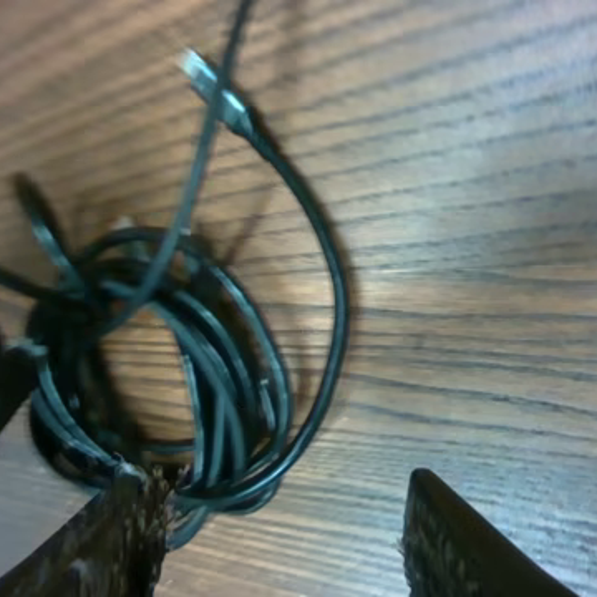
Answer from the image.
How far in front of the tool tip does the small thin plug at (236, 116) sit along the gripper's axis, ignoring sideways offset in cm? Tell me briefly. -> Approx. 11.0 cm.
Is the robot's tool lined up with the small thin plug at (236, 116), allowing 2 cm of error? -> nope
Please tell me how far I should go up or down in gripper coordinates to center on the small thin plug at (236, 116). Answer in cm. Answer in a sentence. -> Move 5.2 cm up.
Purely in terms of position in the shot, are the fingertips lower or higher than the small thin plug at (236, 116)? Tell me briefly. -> The fingertips are lower in the shot.
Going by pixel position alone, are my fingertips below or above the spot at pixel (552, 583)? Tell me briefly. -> The fingertips appear above the spot at pixel (552, 583) in the photo.
